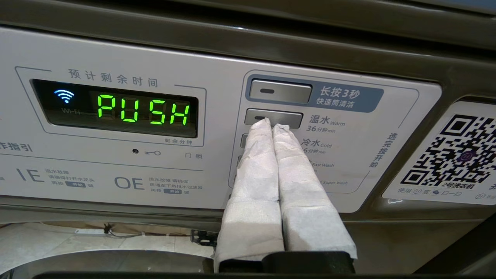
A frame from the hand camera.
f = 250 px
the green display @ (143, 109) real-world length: 71 mm
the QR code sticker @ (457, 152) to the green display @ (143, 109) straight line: 185 mm
